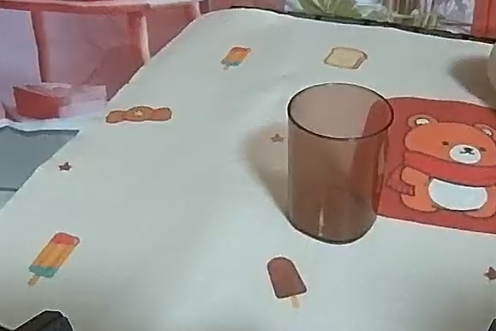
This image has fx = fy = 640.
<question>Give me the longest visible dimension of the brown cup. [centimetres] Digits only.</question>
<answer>11.0</answer>
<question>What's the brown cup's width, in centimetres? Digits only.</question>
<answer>6.3</answer>
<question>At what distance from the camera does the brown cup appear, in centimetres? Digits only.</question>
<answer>40.6</answer>
